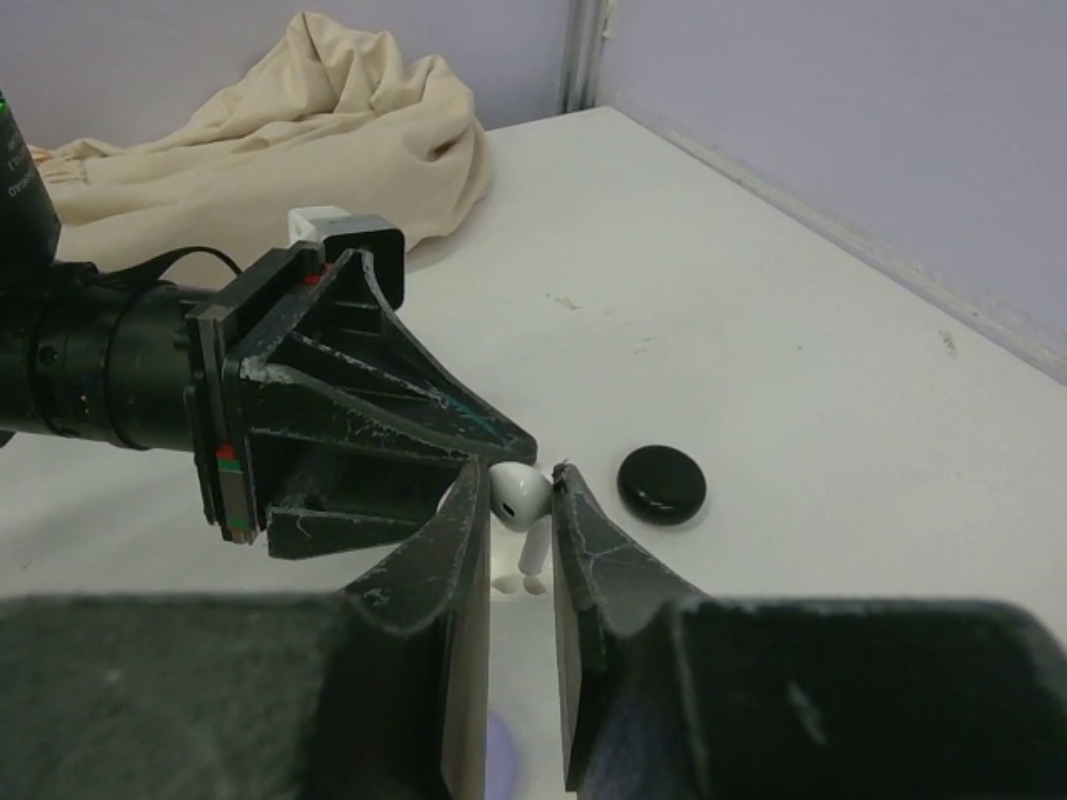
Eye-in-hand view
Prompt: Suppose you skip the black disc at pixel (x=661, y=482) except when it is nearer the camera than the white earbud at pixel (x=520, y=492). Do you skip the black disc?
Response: yes

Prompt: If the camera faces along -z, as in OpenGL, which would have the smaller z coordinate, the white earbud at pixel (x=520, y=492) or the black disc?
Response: the black disc

